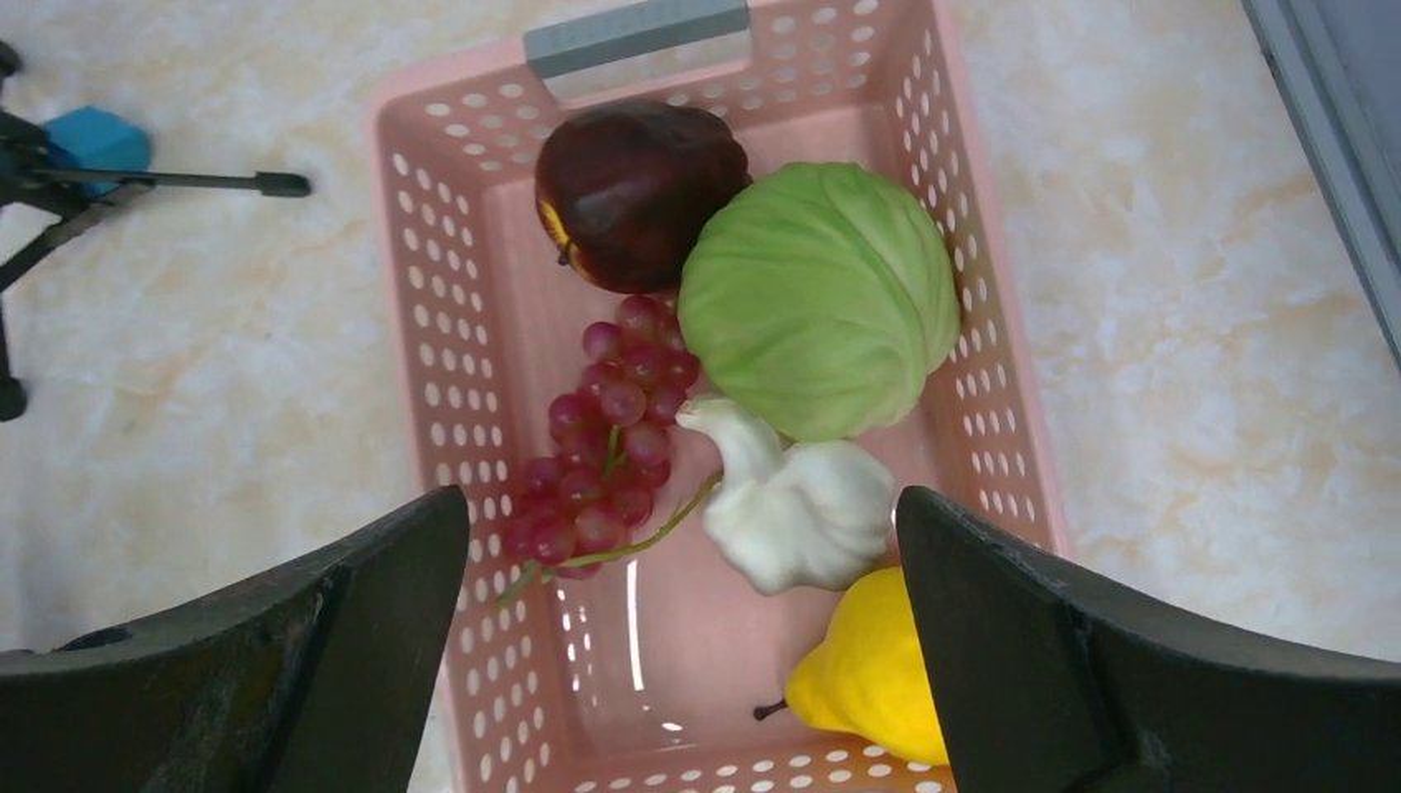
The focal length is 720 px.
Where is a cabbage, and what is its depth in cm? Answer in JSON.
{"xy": [815, 301], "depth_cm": 22.4}
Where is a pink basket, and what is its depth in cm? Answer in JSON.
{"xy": [610, 676], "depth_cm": 31.5}
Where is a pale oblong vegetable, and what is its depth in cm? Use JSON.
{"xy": [795, 516], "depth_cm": 28.0}
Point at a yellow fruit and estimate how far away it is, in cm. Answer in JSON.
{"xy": [858, 684], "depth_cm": 24.1}
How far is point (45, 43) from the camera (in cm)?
37.8
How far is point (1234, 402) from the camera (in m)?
0.293
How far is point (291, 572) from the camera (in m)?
0.096
